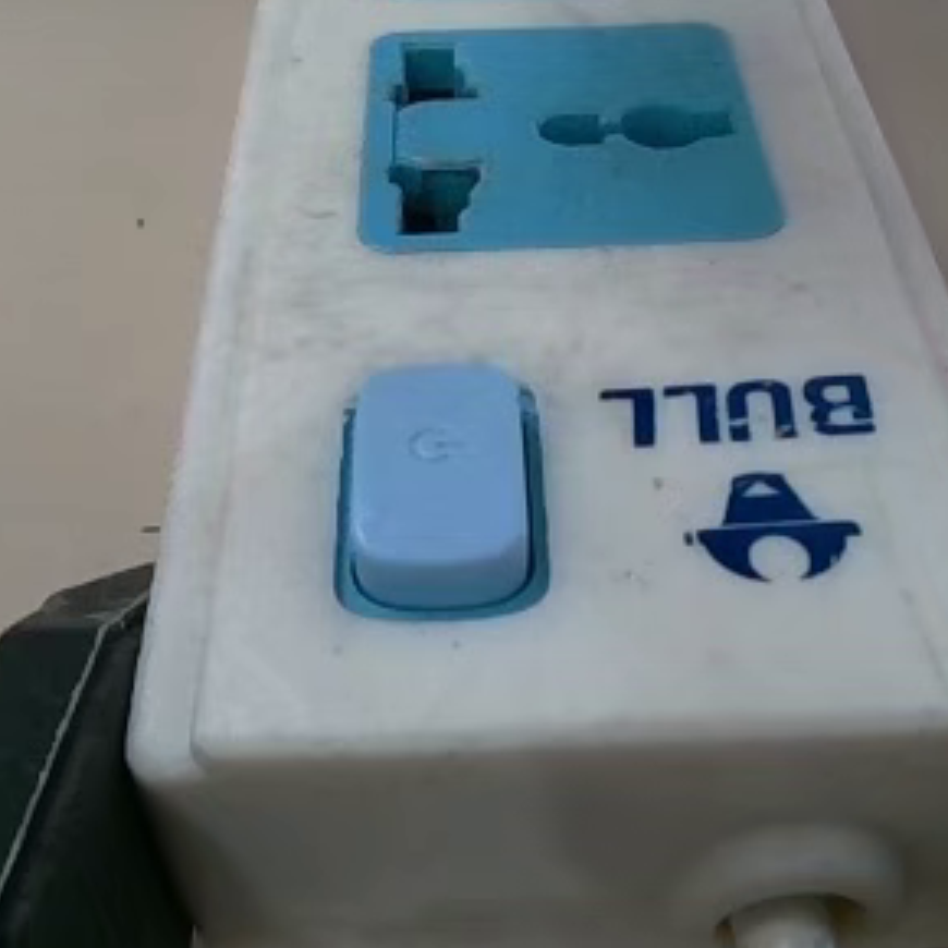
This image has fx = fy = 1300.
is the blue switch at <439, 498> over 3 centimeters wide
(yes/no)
no
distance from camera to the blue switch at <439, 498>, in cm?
7.4 centimeters
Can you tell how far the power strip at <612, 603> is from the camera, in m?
0.073 meters
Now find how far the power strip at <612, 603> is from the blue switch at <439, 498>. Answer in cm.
1.1 centimeters
